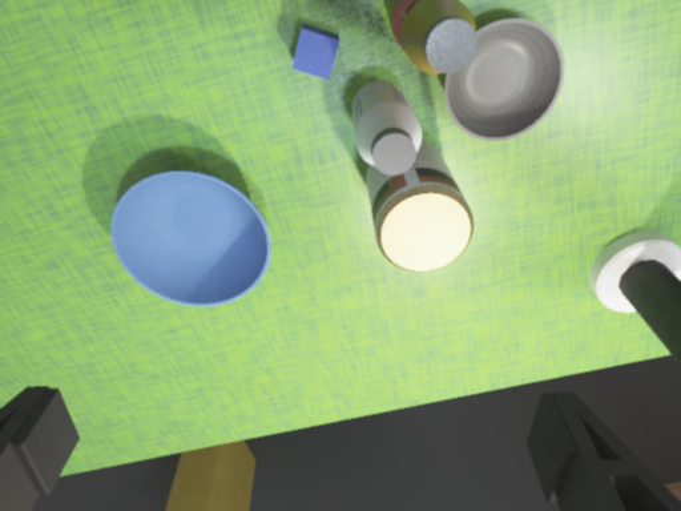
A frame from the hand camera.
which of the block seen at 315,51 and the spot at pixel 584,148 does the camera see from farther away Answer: The spot at pixel 584,148.
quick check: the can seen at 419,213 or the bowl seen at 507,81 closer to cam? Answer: The can.
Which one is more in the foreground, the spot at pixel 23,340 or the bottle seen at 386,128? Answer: The bottle seen at 386,128.
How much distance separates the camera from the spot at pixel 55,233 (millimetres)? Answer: 488 mm.
